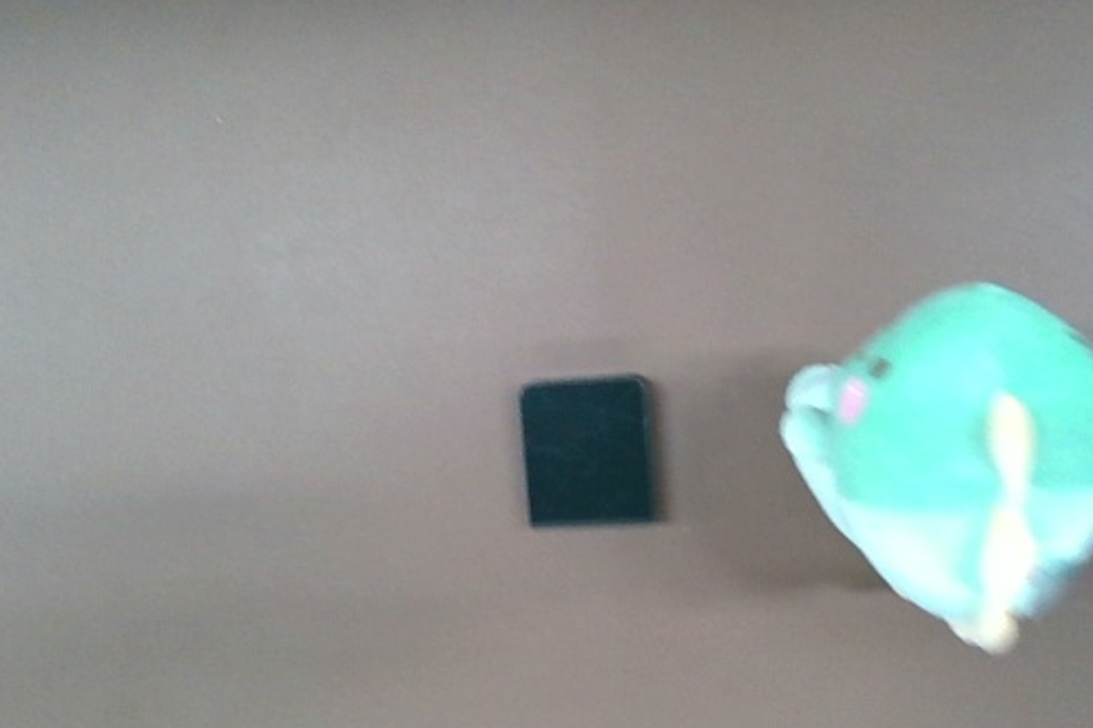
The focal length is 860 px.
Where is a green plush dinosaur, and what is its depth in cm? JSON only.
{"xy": [965, 445], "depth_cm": 29.2}
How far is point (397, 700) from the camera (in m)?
0.536
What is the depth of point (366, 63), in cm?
47.5
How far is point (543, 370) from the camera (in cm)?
48.9
